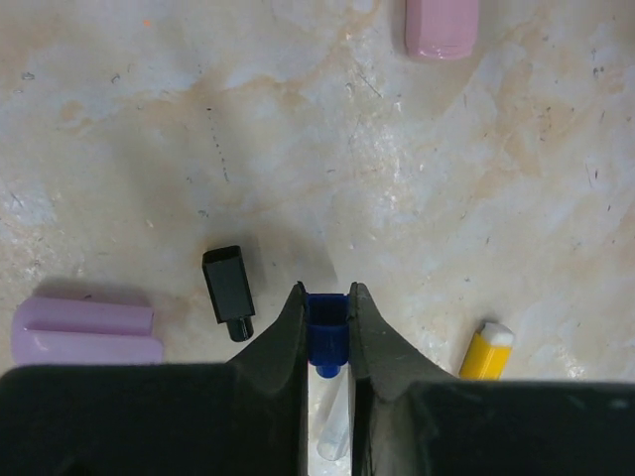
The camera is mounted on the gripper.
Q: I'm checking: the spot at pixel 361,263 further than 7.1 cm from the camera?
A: yep
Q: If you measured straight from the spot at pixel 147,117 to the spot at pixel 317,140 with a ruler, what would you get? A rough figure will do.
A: 5 cm
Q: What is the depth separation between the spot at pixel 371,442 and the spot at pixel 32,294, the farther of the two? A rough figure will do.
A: 7 cm
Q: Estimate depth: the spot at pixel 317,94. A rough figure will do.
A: 14 cm
